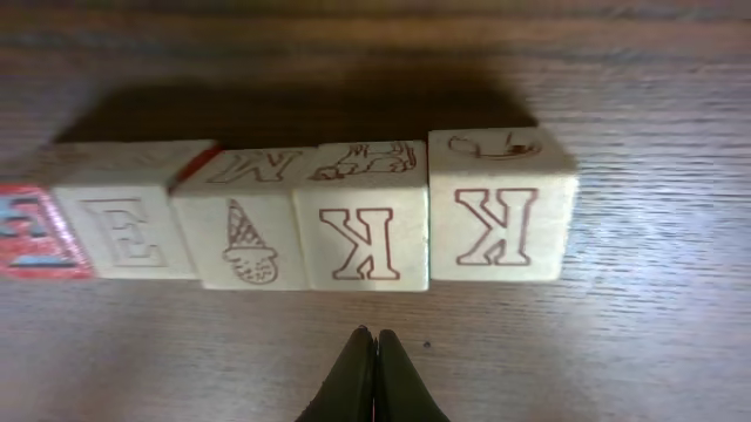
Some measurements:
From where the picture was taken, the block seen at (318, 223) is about 8.7 cm away.
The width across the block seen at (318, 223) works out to 3.0 cm.
